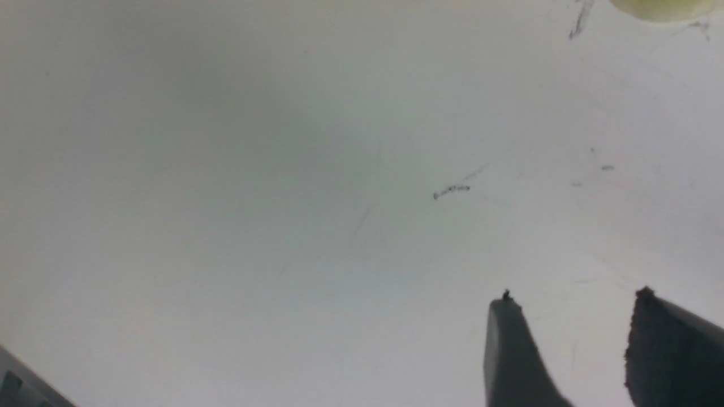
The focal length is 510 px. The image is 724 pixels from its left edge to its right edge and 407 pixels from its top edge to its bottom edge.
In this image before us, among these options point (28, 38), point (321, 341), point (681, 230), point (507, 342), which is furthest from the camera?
point (28, 38)

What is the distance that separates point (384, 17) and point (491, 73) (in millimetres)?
62

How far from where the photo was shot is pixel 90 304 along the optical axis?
27.2cm

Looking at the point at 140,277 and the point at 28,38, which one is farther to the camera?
the point at 28,38

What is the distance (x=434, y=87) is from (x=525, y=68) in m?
0.041

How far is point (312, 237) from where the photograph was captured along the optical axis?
24.3cm

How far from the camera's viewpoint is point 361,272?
234 millimetres

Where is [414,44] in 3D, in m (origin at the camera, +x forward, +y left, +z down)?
(0.247, -0.020, -0.081)

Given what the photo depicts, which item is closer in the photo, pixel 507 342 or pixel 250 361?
pixel 507 342

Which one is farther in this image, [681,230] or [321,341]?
[321,341]

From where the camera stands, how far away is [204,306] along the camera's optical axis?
25.3 cm

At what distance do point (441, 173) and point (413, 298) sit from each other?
2.26 inches

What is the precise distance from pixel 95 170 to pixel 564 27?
0.831 feet

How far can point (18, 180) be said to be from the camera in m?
0.303

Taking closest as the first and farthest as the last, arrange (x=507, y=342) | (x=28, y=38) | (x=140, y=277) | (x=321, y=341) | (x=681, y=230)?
(x=507, y=342) → (x=681, y=230) → (x=321, y=341) → (x=140, y=277) → (x=28, y=38)

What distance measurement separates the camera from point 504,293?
0.214 metres

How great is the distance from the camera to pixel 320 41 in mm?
263

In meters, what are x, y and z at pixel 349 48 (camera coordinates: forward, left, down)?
(0.257, 0.012, -0.082)

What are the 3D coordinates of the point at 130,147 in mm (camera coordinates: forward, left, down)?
(284, 133, -36)

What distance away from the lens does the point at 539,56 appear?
229 mm

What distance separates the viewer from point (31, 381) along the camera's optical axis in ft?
0.902

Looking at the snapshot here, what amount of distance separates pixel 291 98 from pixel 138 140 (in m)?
0.091

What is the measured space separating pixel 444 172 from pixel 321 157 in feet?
0.199
